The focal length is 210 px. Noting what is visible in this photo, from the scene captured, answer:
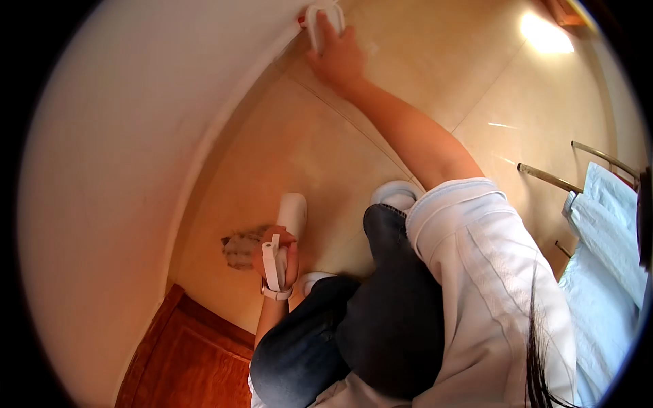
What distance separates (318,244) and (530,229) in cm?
73.1

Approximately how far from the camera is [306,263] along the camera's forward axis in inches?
20.93

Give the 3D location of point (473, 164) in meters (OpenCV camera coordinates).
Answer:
(0.153, -0.059, 0.191)

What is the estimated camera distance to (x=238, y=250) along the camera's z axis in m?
0.456

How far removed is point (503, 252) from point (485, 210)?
0.043 m

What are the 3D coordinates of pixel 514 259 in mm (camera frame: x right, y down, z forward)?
(132, 31, 110)

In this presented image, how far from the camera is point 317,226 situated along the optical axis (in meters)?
0.501

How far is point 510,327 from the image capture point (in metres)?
0.076

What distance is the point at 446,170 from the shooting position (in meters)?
0.203

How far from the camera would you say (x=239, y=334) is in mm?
641

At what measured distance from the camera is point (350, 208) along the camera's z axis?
0.489m

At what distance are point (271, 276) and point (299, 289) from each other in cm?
31.0

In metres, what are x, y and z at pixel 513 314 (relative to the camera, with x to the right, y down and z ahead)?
(0.108, 0.059, 0.081)

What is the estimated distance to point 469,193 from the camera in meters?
0.146

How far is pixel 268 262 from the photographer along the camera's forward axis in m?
0.249

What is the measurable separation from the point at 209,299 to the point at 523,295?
0.808 m
